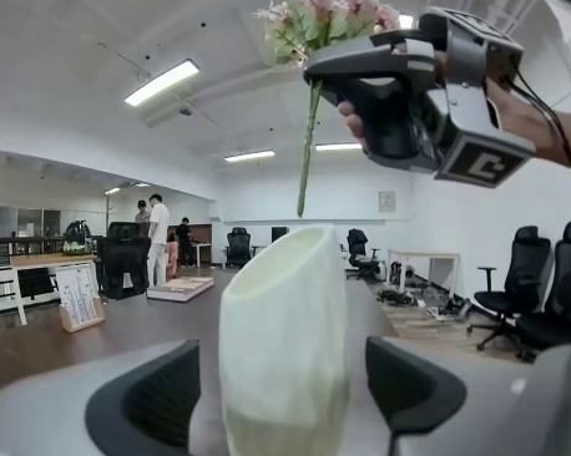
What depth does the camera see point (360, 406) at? 15.1 cm
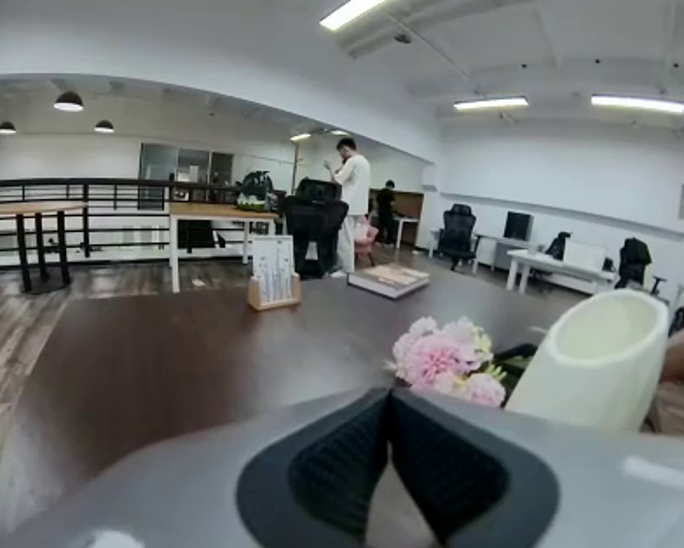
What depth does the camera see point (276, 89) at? 305.5 cm
